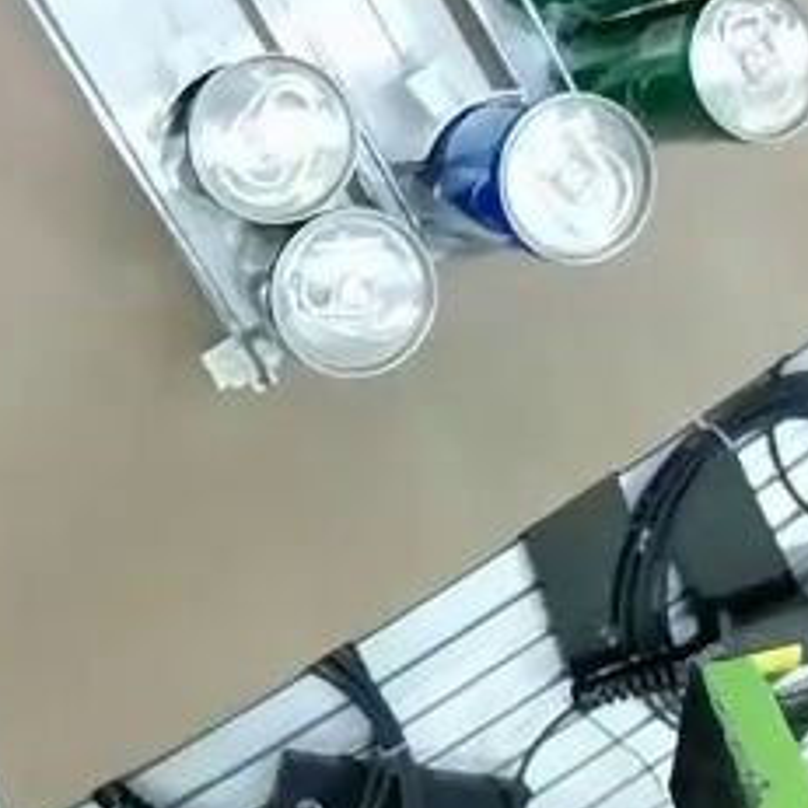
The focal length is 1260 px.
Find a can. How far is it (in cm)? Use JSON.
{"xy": [554, 176], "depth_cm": 37.2}
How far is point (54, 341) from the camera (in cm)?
50.5
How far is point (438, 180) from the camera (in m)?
0.435
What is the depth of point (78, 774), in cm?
54.1
